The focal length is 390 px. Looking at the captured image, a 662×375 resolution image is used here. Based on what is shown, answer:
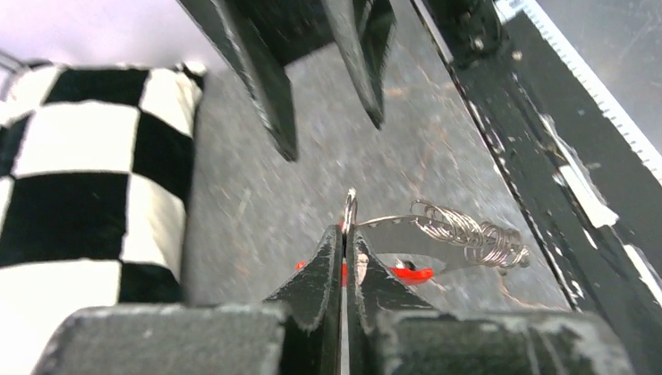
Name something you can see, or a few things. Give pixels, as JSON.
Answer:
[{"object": "thin silver ring", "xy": [350, 207]}]

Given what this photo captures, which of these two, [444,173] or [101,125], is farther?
[101,125]

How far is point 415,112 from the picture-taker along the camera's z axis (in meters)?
0.52

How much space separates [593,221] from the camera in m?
0.35

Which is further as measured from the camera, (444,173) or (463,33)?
(463,33)

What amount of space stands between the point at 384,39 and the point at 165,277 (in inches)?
20.89

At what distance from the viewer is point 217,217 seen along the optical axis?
2.238 feet

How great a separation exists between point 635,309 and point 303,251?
1.238 ft

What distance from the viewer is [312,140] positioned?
61.8 cm

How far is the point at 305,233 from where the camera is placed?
556mm

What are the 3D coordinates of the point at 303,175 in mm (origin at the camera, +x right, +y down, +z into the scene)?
(-41, -18, 599)

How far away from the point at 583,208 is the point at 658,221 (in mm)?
59

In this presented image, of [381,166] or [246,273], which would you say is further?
[246,273]

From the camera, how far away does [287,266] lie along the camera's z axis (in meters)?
0.55

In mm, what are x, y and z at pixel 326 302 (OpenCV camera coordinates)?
(-1, 24, 80)

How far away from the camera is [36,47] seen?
0.80 m

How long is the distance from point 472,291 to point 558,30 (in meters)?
0.32

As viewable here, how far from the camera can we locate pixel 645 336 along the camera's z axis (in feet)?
0.99
